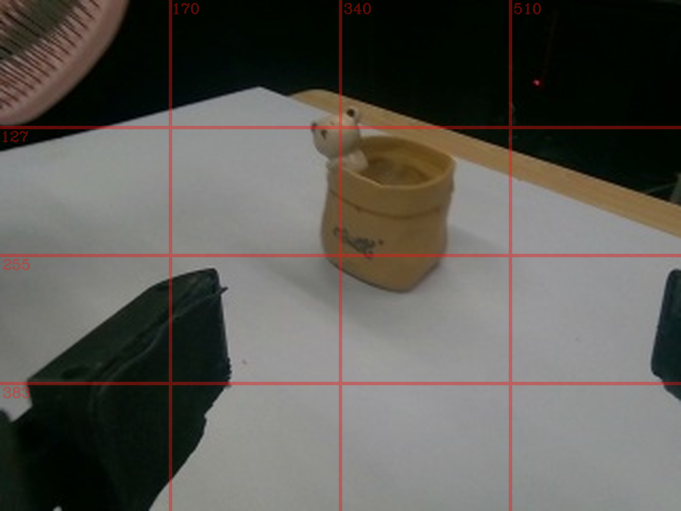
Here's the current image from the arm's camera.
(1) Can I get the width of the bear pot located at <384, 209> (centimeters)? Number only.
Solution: 7.6
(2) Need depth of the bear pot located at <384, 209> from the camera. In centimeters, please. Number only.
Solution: 26.3
